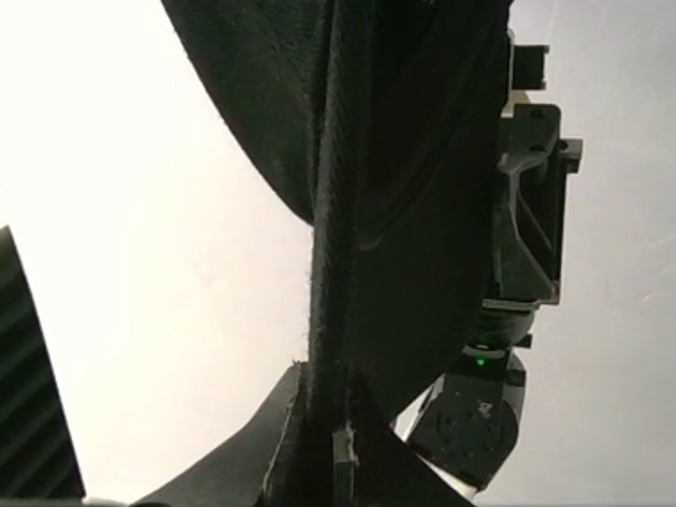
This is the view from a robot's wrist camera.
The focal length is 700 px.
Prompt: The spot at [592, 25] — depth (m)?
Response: Around 0.556 meters.

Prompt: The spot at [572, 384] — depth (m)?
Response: Around 0.720 meters.

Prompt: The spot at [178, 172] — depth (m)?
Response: Around 0.755 meters.

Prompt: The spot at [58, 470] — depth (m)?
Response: Around 2.806 meters.

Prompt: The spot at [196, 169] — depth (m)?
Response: Around 0.746 meters.

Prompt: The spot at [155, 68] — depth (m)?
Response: Around 0.701 meters.

